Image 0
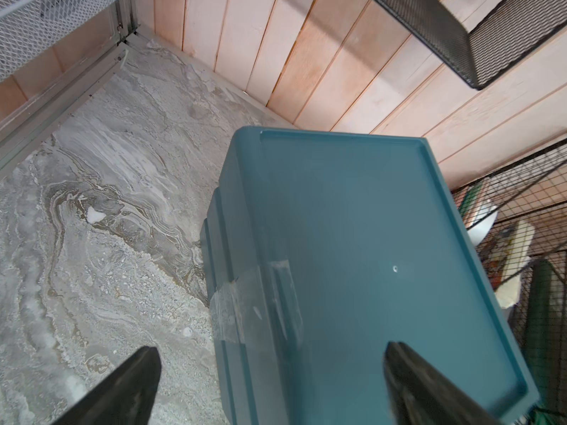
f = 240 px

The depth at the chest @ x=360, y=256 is 15.1cm.
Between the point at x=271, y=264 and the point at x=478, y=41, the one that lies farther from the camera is the point at x=478, y=41.
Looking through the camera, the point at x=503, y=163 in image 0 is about 45.5cm away.
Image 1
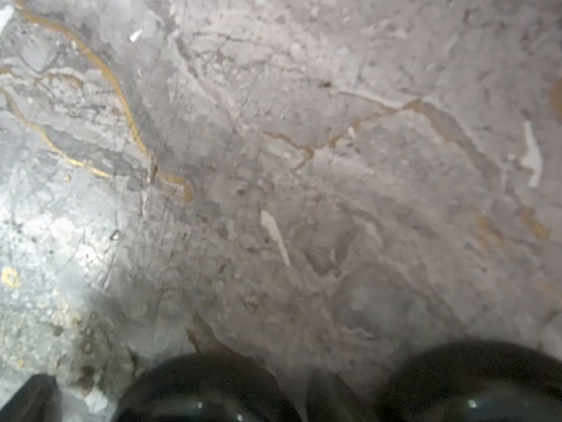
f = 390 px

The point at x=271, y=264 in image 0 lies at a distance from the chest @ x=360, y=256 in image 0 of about 6.1cm.
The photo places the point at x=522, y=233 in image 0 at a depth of 43.4cm.
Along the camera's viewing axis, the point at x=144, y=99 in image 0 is 36.8cm out.
